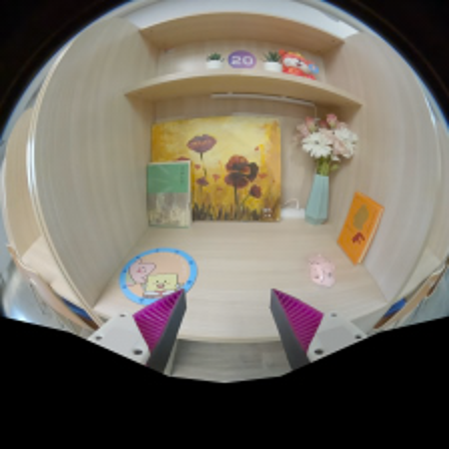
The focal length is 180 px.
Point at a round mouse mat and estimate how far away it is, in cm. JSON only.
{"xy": [159, 273], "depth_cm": 42.0}
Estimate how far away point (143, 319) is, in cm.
9.6
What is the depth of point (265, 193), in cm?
62.5
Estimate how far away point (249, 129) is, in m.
0.56
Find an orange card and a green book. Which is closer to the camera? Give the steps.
Orange card: at (359, 225), depth ≈ 40.1 cm
Green book: at (169, 193), depth ≈ 60.7 cm
Compare the depths: 40.1 < 60.7
Closer: orange card
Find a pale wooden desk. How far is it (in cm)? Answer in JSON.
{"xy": [241, 265], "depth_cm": 45.2}
